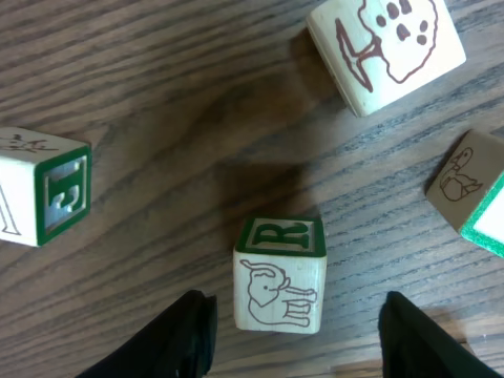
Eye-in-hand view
Q1. If the pale wooden cube at x=279, y=250 tows the block at x=20, y=168 behind it, which way is the pair heading in the image, left or right?
A1. right

Q2. If a bug swapped left and right in a detector, which object would it wrongly call the left one, the pale wooden cube at x=279, y=250 or the block at x=20, y=168?
A2. the pale wooden cube

